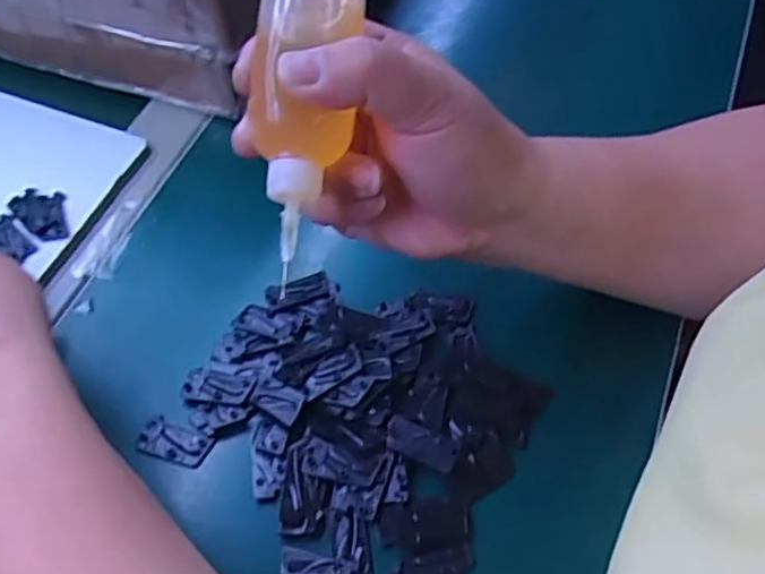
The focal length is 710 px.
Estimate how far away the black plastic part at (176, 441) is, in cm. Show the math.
Opposite edges: (141, 430), (208, 454)
True span ≈ 3.4 cm
Span in the image = √((208 - 141)² + (454 - 430)²) = 71 px
Depth = focal length × true span / span in the image = 710 × 3.4 / 71 = 34.0 cm
